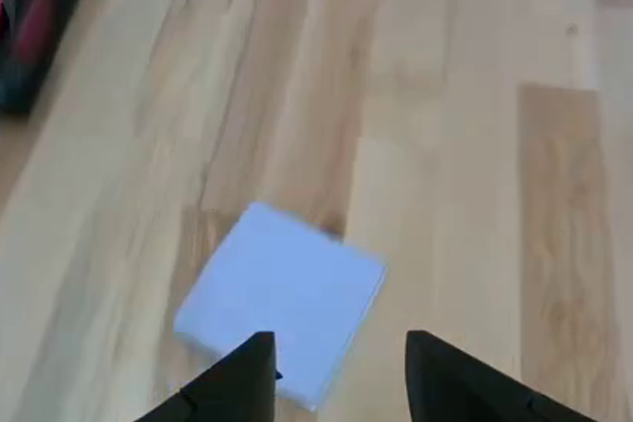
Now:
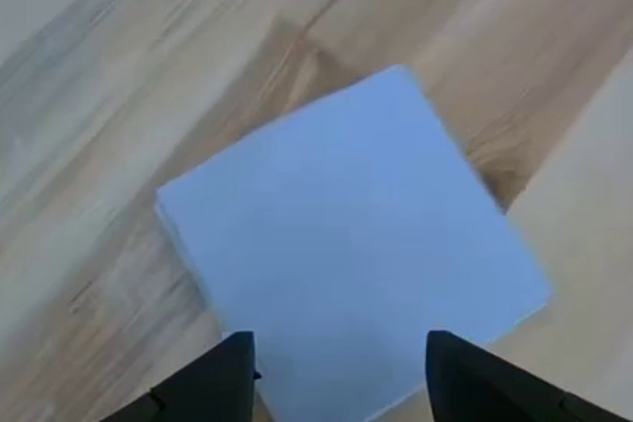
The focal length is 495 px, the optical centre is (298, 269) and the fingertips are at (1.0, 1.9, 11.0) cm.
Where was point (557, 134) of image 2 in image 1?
[348, 188]
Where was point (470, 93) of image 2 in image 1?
[296, 193]
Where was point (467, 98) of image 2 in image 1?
[295, 192]
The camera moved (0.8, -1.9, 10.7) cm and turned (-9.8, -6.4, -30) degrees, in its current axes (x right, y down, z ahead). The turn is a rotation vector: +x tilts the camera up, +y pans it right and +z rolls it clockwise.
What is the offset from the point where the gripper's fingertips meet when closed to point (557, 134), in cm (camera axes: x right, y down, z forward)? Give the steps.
Match in image 1: (348, 188)
Lens distortion: small
Corrected for the turn = (348, 188) rotated by (9.8, 6.4, 30) degrees = (464, 152)
Disparity in x = 464 - 557 = -93 px
Pixels from centre = 464 - 298 = 166 px
Depth = (focal length * move right - pixels from centre * move ahead) / disparity = (495 * 0.8 - 166 * 10.7) / (-93) = (396 - 1776.2) / (-93) = -1380.2 / (-93) = 14.8 cm
Right of the camera = (x - centre x) * depth / focal length = (557 - 298) * 14.8 / 495 = 7.7 cm
Down from the camera = (y - centre y) * depth / focal length = (134 - 269) * 14.8 / 495 = -4.0 cm
From the fingertips = (right, down, depth) - fingertips = (7.7, -4.0, 14.8) - (1.0, 1.9, 11.0) = (6.7, -5.9, 3.8) cm
Would the fingertips close on that exact spot? no
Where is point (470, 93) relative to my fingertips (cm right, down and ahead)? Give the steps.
Match in image 1: (296, 193)
Lens distortion: small
Corrected for the turn = (296, 193) rotated by (9.8, 6.4, 30) degrees = (413, 130)
Disparity in x = 413 - 470 = -57 px
Pixels from centre = 413 - 298 = 115 px
Depth = (focal length * move right - pixels from centre * move ahead) / disparity = (495 * 0.8 - 115 * 10.7) / (-57) = (396 - 1230.5) / (-57) = -834.5 / (-57) = 14.6 cm
Right of the camera = (x - centre x) * depth / focal length = (470 - 298) * 14.6 / 495 = 5.1 cm
Down from the camera = (y - centre y) * depth / focal length = (93 - 269) * 14.6 / 495 = -5.2 cm
From the fingertips = (right, down, depth) - fingertips = (5.1, -5.2, 14.6) - (1.0, 1.9, 11.0) = (4.1, -7.1, 3.6) cm
Would the fingertips close on that exact spot? no
